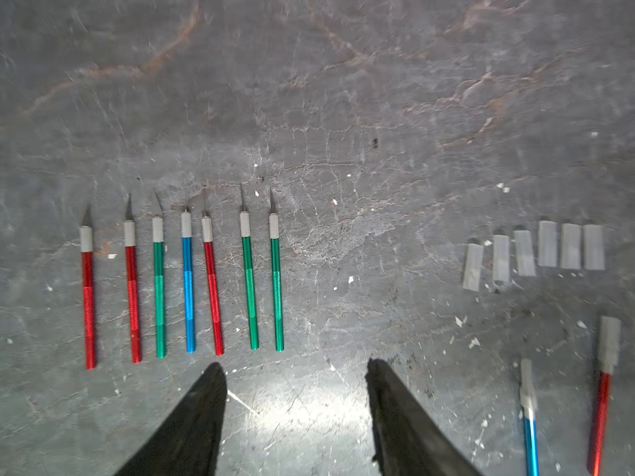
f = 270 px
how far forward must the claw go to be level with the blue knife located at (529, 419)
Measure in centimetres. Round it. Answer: 9
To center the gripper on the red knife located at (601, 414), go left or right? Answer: right
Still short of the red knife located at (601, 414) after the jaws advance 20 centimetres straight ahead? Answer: no
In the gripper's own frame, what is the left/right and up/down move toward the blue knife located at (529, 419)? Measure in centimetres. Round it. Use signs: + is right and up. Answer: +22, -18
